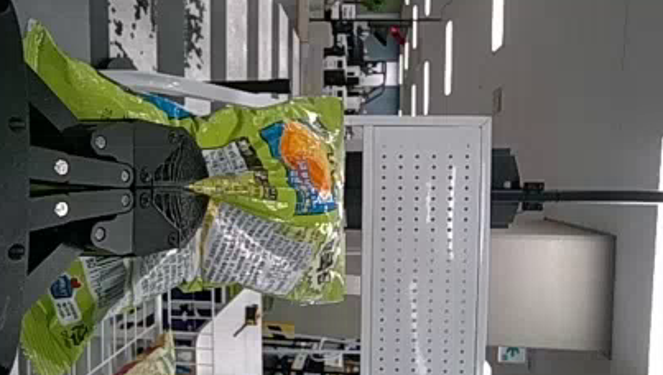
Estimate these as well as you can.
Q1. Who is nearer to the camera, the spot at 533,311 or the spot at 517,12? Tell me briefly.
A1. Going with the spot at 533,311.

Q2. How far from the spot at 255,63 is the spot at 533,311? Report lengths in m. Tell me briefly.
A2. ~3.53m

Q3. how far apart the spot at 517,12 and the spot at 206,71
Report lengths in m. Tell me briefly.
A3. About 2.94m.

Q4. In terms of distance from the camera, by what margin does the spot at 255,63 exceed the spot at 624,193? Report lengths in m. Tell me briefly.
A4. 2.66m, approximately.

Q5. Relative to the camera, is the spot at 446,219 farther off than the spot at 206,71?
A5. no

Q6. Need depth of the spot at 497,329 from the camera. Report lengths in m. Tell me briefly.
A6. Estimated at 2.19m.

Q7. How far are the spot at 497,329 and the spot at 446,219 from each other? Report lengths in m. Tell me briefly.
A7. Best guess: 2.02m.

